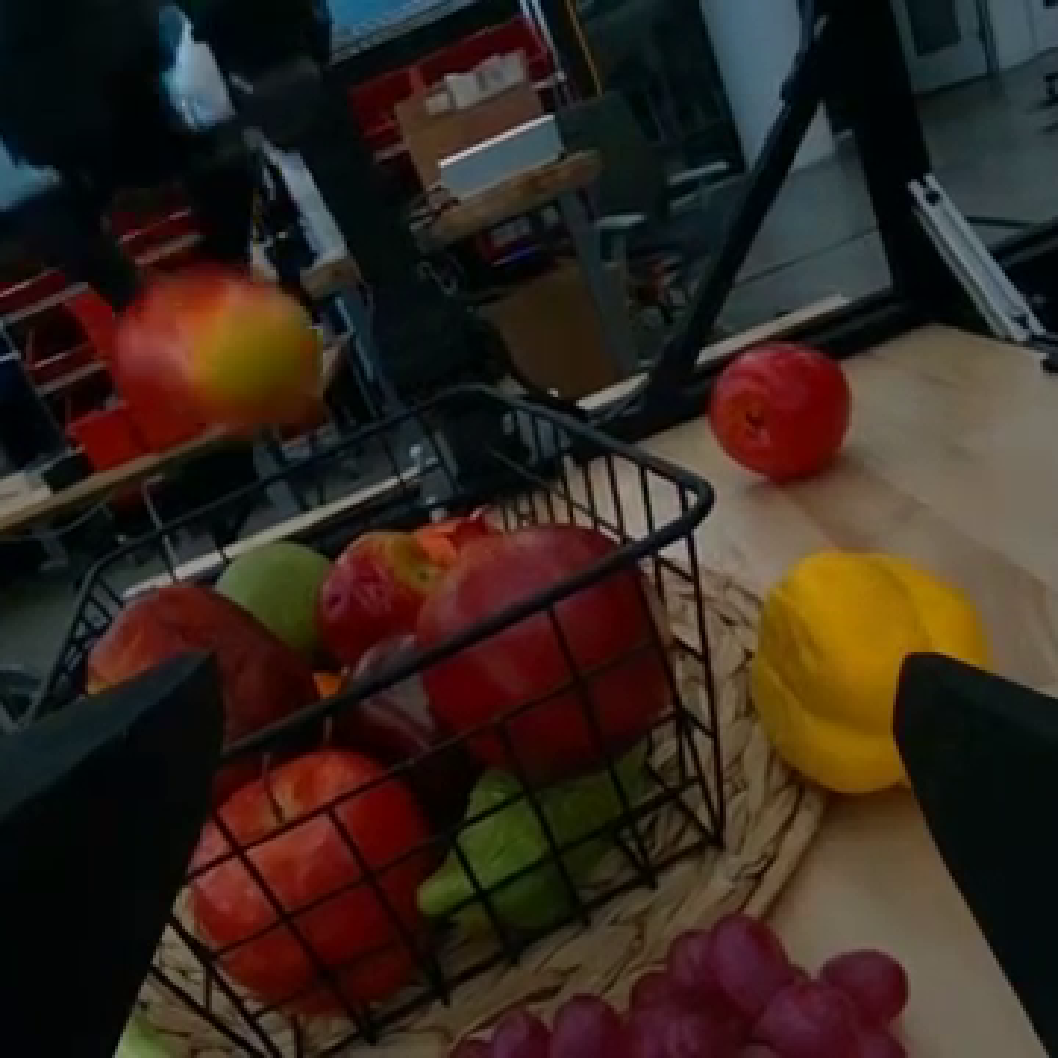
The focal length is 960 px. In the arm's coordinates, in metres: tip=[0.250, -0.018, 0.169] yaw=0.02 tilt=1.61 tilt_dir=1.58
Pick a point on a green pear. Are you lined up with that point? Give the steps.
Green pear: pixel (518, 839)
Spot straight below the gripper: below the picture
Error right in the picture ≈ -0.053 m
Error up in the picture ≈ 0.165 m
Picture right, in the arm's axes = (cos(yaw), sin(yaw)) = (cos(0.02), sin(0.02)) = (1.000, 0.020)
Picture up, in the arm's axes = (-sin(yaw), cos(yaw)) = (-0.020, 1.000)
Move = error right × picture right + error up × picture up = -0.053 × (1.000, 0.020) + 0.165 × (-0.020, 1.000) = (-0.056, 0.164) m
New position = tip + move = (0.250, -0.018) + (-0.056, 0.164) = (0.194, 0.146) m
Distance to move = √((-0.056)² + 0.164²) = 0.173 m
Lined up (within 0.02 m)? 0.173 ≥ 0.02, so no
